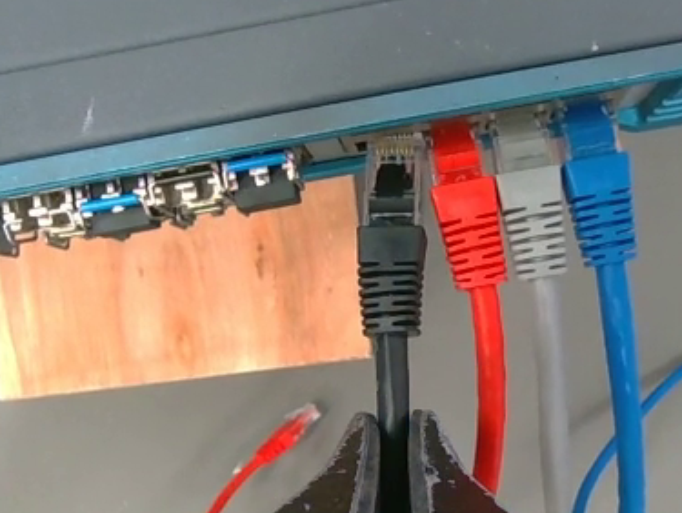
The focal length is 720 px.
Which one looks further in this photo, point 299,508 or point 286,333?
point 286,333

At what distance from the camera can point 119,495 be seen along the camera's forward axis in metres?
0.426

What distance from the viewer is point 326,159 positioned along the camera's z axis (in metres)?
0.169

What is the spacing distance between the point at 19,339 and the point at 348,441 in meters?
0.369

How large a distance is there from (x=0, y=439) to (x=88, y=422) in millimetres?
54

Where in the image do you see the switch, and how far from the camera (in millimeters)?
[291,15], 134 millimeters

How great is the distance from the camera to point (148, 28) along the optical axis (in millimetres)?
137

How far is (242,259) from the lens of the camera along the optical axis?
43.2cm

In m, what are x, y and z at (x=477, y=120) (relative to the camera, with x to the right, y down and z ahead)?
(0.029, -0.028, 0.151)

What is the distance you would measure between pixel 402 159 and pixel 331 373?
29.1cm

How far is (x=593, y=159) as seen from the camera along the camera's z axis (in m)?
0.146

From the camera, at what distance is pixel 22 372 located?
17.21 inches

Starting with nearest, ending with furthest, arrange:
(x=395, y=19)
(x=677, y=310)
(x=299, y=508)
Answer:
1. (x=299, y=508)
2. (x=395, y=19)
3. (x=677, y=310)

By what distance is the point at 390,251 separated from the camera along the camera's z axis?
137 mm

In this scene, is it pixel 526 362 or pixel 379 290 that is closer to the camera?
pixel 379 290

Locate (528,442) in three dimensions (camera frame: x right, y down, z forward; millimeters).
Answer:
(111, 110, 405)

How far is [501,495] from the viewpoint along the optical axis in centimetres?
40.3

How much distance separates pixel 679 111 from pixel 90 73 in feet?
0.395
